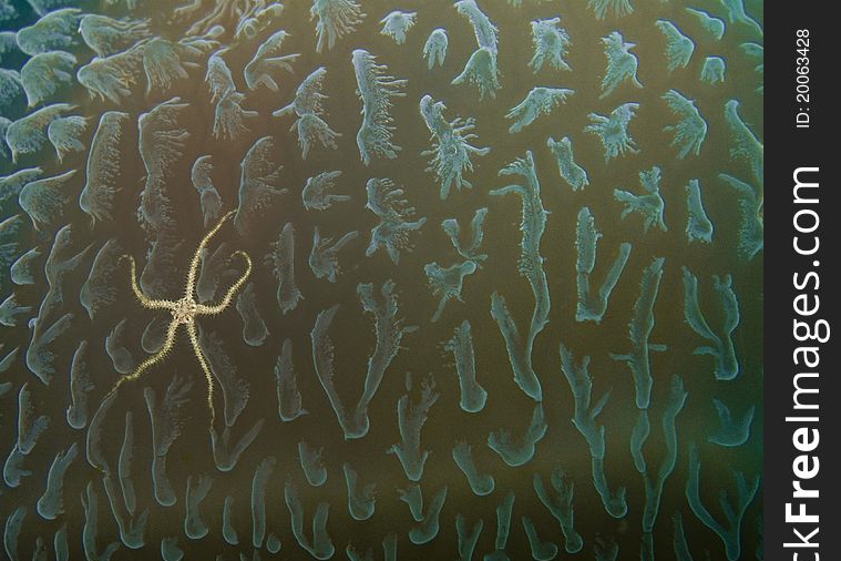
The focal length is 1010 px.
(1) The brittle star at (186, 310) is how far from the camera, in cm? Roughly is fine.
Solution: ~23 cm
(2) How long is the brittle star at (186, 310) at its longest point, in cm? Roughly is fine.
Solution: ~5 cm
